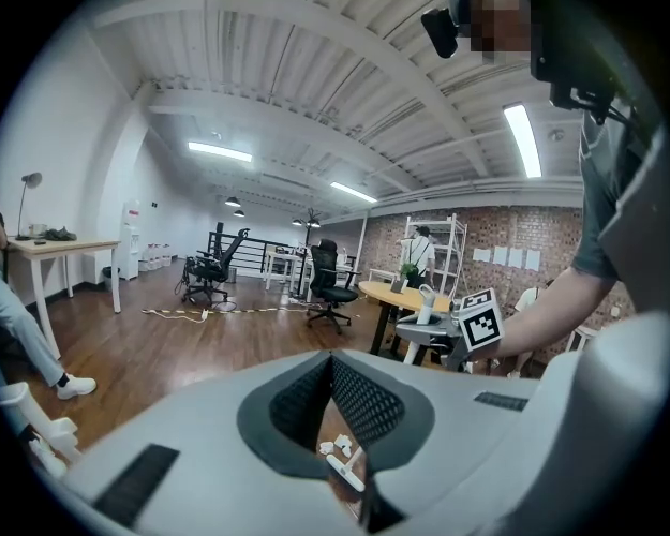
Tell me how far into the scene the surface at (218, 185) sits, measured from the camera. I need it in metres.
5.02
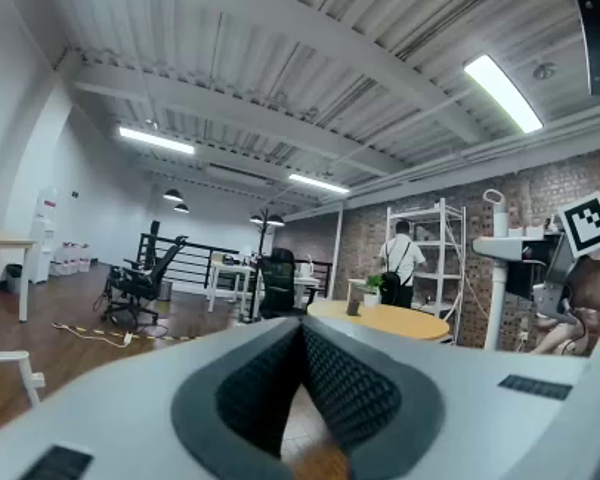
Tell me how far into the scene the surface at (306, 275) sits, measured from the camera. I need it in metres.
4.01
